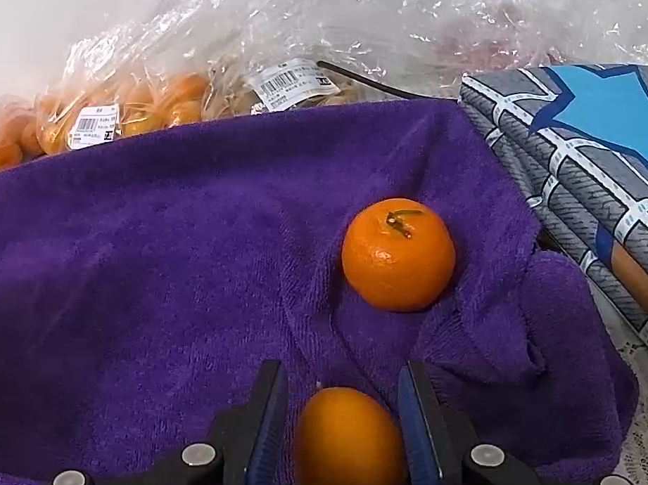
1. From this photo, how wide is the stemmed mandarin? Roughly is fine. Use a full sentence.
The estimated width of the stemmed mandarin is 4 centimeters.
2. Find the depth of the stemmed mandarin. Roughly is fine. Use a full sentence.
The distance from the camera to the stemmed mandarin comes out to 15 centimeters.
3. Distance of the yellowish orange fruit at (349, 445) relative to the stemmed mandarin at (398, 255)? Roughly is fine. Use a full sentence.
The stemmed mandarin and the yellowish orange fruit sit about 7 centimeters from each other.
